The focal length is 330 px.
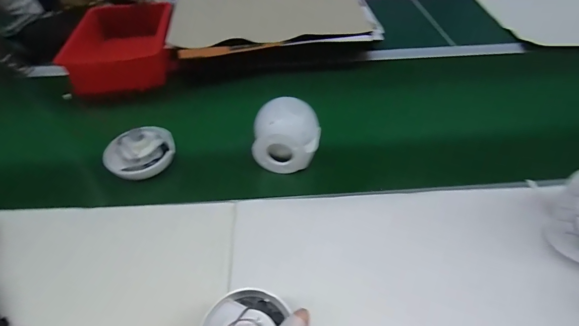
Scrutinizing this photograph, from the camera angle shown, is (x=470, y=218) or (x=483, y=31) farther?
(x=483, y=31)

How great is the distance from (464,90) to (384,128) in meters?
0.203

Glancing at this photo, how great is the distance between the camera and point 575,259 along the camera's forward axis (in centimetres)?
44.0

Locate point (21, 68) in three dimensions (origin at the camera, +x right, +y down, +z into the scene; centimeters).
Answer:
(-61.9, -21.7, 75.9)

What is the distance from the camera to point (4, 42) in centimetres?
77.9

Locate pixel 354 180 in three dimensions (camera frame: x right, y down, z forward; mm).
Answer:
(176, 48, 887)

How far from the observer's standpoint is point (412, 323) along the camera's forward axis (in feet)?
1.395

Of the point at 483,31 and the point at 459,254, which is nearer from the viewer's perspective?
the point at 459,254

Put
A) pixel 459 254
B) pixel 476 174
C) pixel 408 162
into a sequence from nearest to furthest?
pixel 459 254 → pixel 476 174 → pixel 408 162

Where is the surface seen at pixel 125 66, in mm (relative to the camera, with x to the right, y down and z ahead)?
(-353, -208, 709)

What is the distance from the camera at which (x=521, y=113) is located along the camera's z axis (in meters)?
0.724

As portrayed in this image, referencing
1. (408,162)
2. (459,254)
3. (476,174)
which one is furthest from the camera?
(408,162)

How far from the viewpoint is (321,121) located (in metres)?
0.871

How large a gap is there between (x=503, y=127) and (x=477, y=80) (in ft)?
0.403

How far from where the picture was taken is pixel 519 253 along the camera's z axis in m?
0.461

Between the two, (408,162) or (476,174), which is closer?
(476,174)

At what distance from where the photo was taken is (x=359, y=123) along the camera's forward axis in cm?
86.8

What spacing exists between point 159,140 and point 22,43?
59.0cm

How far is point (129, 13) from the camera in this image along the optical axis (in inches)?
31.29

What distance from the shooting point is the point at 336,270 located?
464mm

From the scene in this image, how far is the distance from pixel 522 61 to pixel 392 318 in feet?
2.246

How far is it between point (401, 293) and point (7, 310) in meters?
0.499

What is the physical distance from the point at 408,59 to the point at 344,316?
2.063 ft
